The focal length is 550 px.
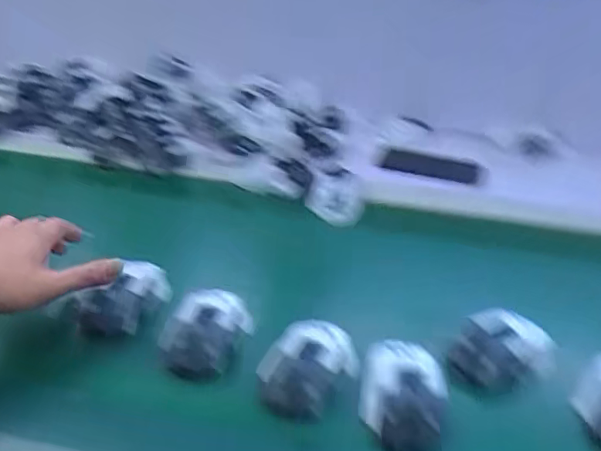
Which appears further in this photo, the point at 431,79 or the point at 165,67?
the point at 165,67

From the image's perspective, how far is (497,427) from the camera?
18.71 inches

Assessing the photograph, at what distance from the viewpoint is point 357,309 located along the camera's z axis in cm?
91.5

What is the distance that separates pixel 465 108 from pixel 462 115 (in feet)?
0.085

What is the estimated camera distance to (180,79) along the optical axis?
110.0 centimetres

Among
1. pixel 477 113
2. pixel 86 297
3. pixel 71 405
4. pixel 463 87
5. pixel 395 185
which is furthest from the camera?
pixel 477 113

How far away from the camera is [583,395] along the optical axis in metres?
0.491

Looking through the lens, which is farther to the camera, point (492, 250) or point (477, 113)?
point (477, 113)

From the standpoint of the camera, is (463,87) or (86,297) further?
(463,87)

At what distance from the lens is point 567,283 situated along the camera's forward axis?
761 mm

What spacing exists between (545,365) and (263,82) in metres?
0.739

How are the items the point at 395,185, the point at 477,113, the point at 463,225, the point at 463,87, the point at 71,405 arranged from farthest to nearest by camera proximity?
the point at 477,113
the point at 463,87
the point at 395,185
the point at 463,225
the point at 71,405

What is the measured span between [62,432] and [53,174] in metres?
0.550

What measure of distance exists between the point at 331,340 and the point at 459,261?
349 mm

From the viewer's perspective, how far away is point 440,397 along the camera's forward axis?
47.5cm

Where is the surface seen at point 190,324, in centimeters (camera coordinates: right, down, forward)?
(-10.7, 9.7, 53.8)

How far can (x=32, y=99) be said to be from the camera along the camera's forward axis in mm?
967

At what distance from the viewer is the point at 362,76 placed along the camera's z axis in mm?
818

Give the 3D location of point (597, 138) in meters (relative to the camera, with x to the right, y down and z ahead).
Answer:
(0.733, -0.214, 1.360)

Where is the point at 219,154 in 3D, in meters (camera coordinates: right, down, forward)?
(-0.135, -0.118, 0.920)

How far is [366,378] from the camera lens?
0.489 metres

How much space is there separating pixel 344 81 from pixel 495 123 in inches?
20.73

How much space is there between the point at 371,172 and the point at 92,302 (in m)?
0.458
